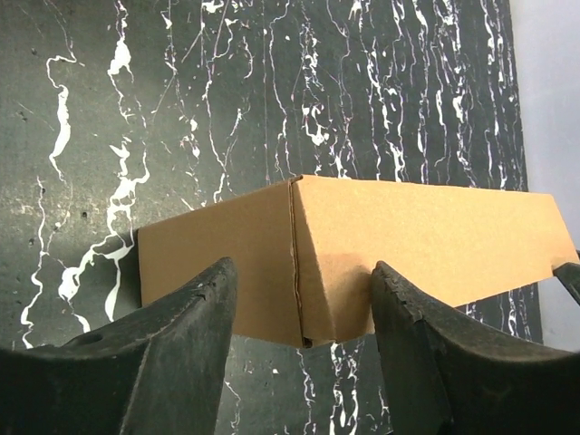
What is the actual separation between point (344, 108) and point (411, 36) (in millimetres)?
193

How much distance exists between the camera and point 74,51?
0.890 ft

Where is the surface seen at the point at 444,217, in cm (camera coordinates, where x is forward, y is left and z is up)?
(19.8, -8.0, 0.0)

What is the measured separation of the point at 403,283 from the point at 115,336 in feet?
0.259

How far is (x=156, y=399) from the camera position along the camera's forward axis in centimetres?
7.3

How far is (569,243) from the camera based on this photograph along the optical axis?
0.962 ft

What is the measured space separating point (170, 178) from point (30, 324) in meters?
0.131

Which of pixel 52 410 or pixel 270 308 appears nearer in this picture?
pixel 52 410

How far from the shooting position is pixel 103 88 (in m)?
0.280

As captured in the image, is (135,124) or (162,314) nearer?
(162,314)

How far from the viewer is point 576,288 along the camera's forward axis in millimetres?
252

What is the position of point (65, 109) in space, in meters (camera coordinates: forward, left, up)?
(0.264, 0.148, 0.071)

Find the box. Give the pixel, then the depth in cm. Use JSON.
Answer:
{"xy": [366, 249], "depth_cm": 15.5}

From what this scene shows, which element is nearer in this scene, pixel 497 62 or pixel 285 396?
pixel 285 396

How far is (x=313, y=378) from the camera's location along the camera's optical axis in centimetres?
36.4

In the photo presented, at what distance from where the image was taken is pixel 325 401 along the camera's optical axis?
0.370 meters

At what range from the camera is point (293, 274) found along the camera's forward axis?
14.7cm

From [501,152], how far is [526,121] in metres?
0.146
